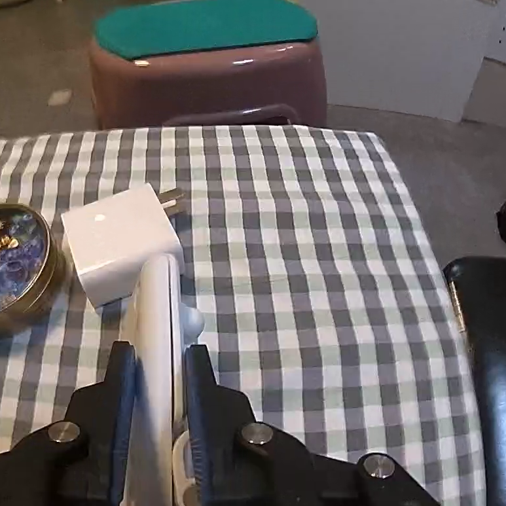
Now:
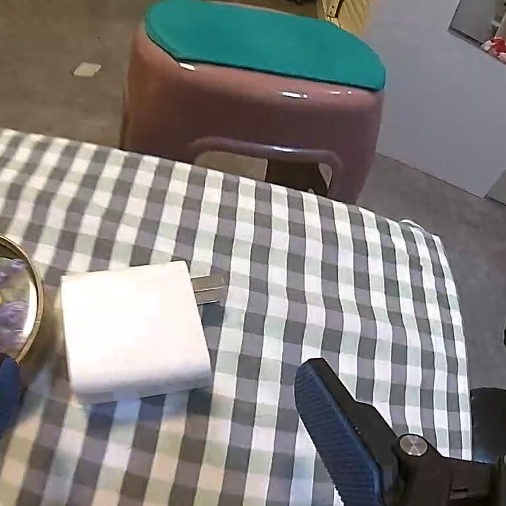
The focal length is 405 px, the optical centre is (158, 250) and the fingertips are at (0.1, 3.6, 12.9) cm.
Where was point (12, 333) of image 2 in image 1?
[31, 261]
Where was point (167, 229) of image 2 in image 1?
[137, 174]
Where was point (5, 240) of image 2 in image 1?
[16, 205]
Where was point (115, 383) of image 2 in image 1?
[112, 277]
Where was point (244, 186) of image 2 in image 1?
[193, 131]
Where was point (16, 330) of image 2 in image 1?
[33, 259]
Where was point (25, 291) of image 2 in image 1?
[36, 232]
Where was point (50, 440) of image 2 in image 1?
[74, 341]
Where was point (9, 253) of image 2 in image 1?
[20, 212]
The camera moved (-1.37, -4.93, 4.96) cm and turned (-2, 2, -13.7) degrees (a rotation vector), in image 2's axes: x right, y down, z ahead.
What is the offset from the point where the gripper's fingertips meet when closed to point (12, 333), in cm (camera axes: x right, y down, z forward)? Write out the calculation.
Same point in image 1: (31, 261)
Lens distortion: large, but it has little effect on this depth
Corrected for the turn = (31, 261) rotated by (2, -2, 13.7) degrees = (18, 215)
Shift in y = 215 - 333 = -118 px
Pixels from centre = 215 - 250 = -35 px
Depth = (focal length · move down - pixels from centre · move ahead) / shift = (405 · (-4.93) - (-35) · 4.96) / (-118) = (-1996.65 - (-173.6)) / (-118) = -1823.05 / (-118) = 15.4 cm
Right of the camera ≈ -5.9 cm
Down from the camera ≈ 3.4 cm
From the fingertips = (right, down, depth) - fingertips = (-5.9, 3.4, 15.4) - (0.1, 3.6, 12.9) = (-6.0, -0.2, 2.5) cm
Between the fingers? no
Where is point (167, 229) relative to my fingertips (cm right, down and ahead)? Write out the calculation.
Same point in image 1: (137, 174)
Lens distortion: small
Corrected for the turn = (137, 174) rotated by (2, -2, 13.7) degrees = (143, 155)
Shift in y = 155 - 229 = -74 px
Pixels from centre = 155 - 250 = -95 px
Depth = (focal length · move down - pixels from centre · move ahead) / shift = (405 · (-4.93) - (-95) · 4.96) / (-74) = (-1996.65 - (-471.2)) / (-74) = -1525.45 / (-74) = 20.6 cm
Right of the camera = (x - centre x) · depth / focal length = (167 - 158) · 20.6 / 405 = 0.5 cm
Down from the camera = (y - centre y) · depth / focal length = (229 - 250) · 20.6 / 405 = -1.1 cm
From the fingertips = (right, down, depth) - fingertips = (0.5, -1.1, 20.6) - (0.1, 3.6, 12.9) = (0.4, -4.7, 7.7) cm
Between the fingers? no
